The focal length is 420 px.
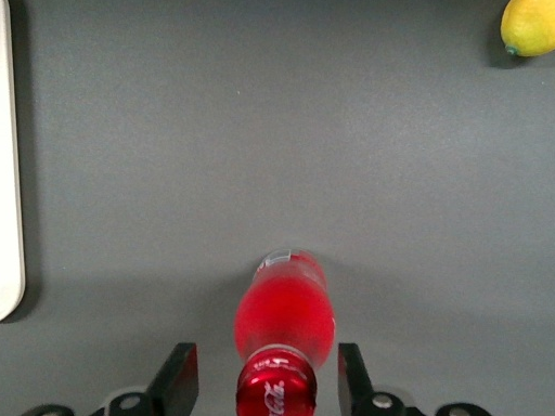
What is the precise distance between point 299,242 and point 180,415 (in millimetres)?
197

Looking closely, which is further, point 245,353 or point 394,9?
point 394,9

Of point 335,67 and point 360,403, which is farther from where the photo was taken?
point 335,67

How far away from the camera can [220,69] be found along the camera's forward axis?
311 mm

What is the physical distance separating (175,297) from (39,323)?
4.25 inches

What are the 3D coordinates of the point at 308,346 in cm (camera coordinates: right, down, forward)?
(1.3, 5.7, 16.9)

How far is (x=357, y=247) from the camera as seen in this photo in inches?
12.42

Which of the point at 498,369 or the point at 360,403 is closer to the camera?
the point at 360,403

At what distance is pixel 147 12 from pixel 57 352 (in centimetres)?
26.7

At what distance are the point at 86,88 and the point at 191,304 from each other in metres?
0.180

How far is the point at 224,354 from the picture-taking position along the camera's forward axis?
1.054 feet

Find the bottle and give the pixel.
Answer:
[285,333]

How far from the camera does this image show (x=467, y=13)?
0.306 metres

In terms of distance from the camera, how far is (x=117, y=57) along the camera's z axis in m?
0.312

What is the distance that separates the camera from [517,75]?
30.7 cm

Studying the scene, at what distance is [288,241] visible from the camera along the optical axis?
1.037 feet

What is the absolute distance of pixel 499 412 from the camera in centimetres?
32.0

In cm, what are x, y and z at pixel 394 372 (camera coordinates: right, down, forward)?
(9.1, 12.8, 32.0)
